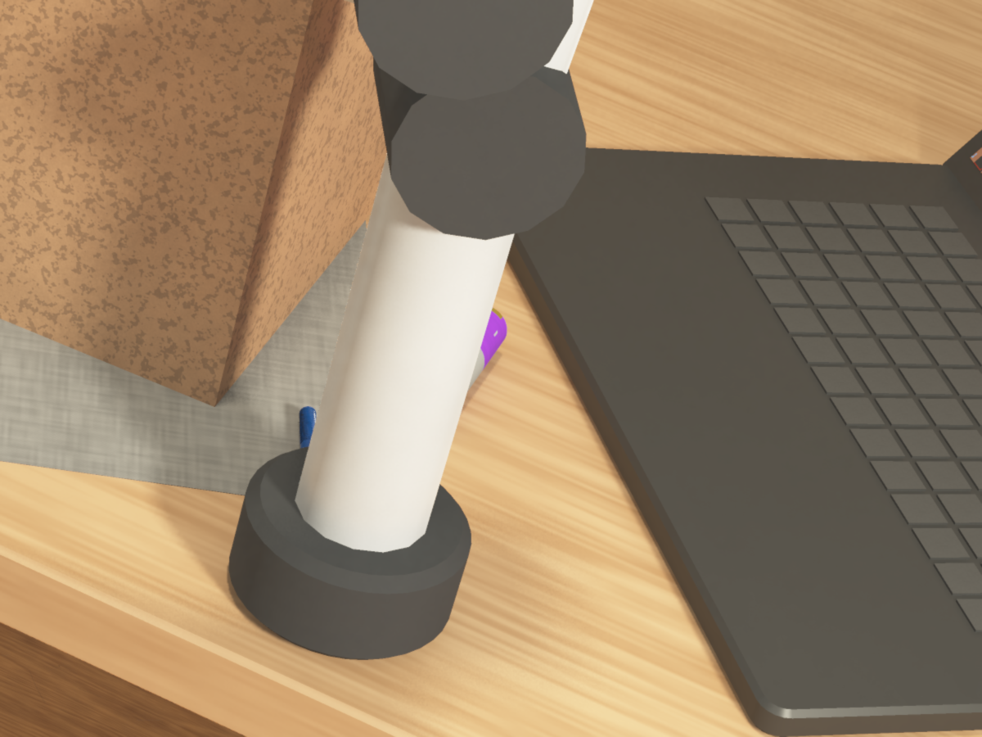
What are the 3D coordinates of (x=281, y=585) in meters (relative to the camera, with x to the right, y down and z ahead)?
(-0.065, 0.067, 0.943)

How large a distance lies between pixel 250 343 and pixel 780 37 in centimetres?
41.6

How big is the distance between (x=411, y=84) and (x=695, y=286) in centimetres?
40.0

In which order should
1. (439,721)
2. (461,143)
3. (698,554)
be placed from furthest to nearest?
(698,554) → (439,721) → (461,143)

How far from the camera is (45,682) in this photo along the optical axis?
1969 mm

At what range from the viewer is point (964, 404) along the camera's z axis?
1146 millimetres

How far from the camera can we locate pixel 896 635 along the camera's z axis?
1017mm

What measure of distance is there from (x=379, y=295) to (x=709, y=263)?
1.017ft

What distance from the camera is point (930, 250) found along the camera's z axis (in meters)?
1.233

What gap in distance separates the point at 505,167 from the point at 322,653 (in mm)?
184

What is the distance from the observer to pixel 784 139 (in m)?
1.308

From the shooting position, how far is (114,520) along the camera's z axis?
38.72 inches

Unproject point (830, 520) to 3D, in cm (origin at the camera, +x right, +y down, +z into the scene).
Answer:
(11.9, 5.3, 106.2)

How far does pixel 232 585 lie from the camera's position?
97.1 cm

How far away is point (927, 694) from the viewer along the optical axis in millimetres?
995

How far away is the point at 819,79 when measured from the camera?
1.363m

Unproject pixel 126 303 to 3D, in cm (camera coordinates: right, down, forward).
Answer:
(-12.5, -2.2, 103.8)

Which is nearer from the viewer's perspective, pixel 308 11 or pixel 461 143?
pixel 461 143

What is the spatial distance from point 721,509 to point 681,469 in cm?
2.3

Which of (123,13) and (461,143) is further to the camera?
(123,13)

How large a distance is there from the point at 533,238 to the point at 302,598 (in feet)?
0.878

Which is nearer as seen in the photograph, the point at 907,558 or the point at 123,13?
the point at 123,13

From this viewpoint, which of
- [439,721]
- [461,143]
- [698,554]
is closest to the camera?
[461,143]
